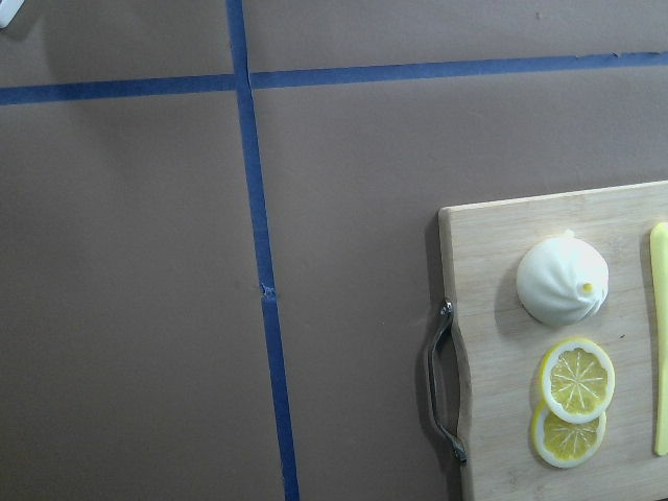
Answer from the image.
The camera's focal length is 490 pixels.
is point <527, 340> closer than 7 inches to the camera no
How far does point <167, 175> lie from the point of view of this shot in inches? 11.8
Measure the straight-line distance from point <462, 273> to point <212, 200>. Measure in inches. 6.7
